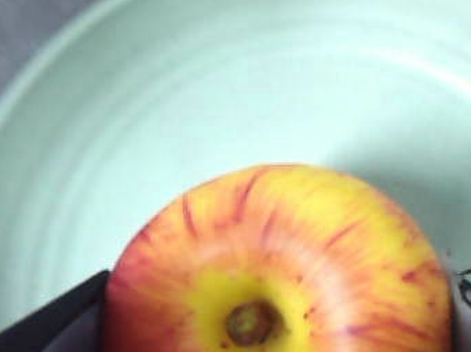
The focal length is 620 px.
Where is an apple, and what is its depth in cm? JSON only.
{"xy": [277, 307], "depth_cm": 10.8}
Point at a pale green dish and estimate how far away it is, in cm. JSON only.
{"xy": [390, 59], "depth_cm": 17.7}
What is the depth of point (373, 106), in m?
0.18
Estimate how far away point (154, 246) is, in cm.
11.5
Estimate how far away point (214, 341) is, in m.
0.11
